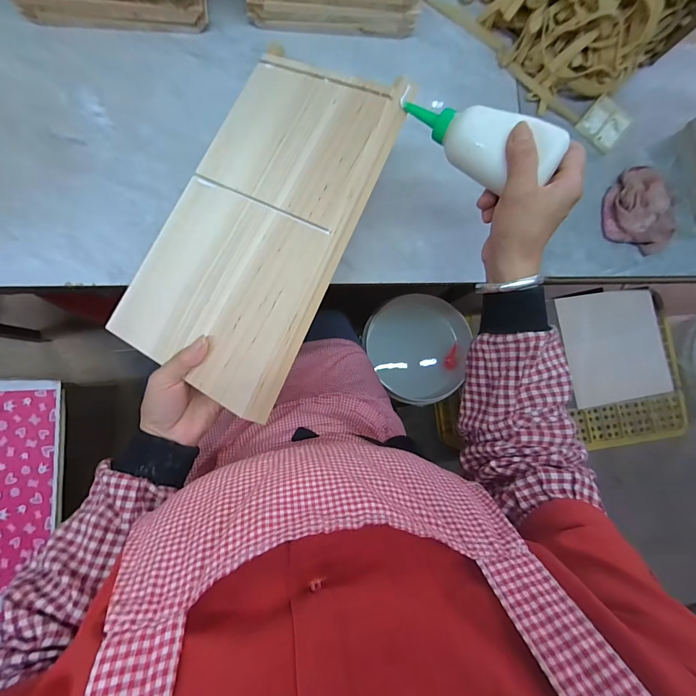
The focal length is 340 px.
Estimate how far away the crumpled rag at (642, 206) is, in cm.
50.4
